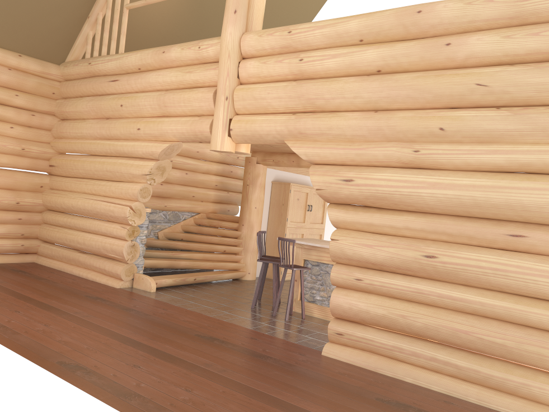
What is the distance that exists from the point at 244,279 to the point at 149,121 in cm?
452

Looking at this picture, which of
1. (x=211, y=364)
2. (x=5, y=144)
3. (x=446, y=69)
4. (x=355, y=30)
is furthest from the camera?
(x=5, y=144)

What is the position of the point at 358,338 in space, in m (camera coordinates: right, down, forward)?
(1.04, 1.65, 6.16)

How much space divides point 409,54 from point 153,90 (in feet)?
16.4

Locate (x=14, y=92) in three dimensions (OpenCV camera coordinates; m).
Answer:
(-5.37, -2.34, 10.28)

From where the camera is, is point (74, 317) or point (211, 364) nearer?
point (211, 364)

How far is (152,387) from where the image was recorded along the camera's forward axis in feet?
15.5

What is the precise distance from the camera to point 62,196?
10.5 m

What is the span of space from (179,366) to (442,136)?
12.9 feet

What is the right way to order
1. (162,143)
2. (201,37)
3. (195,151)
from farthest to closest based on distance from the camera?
(201,37) > (195,151) > (162,143)

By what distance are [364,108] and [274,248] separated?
638 centimetres

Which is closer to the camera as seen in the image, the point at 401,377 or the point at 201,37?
the point at 401,377

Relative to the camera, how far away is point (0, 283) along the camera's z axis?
8506mm

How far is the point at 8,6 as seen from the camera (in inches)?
377

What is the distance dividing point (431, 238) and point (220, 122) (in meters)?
3.71

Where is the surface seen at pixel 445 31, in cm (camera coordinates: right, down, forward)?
(203, -208, 590)

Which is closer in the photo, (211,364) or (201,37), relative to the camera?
(211,364)

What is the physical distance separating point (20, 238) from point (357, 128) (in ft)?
26.7

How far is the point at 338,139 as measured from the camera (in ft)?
21.7

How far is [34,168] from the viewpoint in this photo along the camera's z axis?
1088 cm

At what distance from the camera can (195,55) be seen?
839 cm

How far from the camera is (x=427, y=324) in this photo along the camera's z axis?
5.60 meters

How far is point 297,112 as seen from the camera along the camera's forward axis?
7.17 metres
